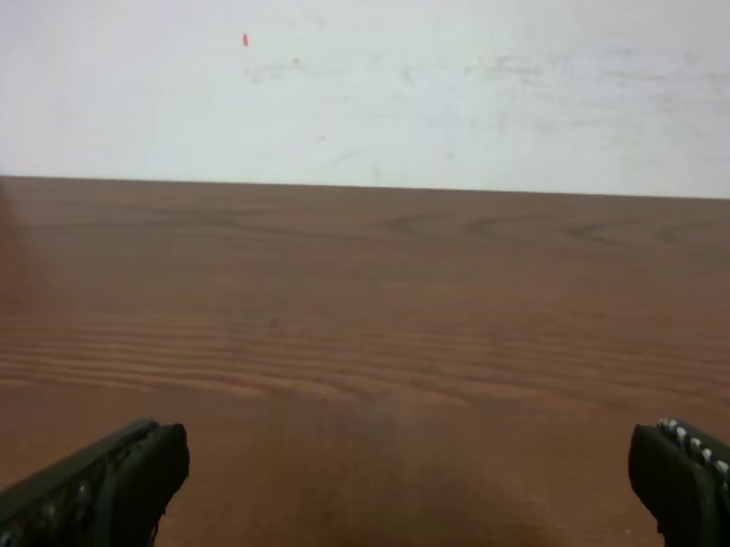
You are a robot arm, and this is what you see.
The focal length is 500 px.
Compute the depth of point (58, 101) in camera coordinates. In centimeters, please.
61.5 centimeters.

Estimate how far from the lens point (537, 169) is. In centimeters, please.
57.9 centimeters.

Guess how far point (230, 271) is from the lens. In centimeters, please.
46.5 centimeters.

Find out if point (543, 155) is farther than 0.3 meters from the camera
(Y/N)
Y.

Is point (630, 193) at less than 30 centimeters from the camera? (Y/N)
N.

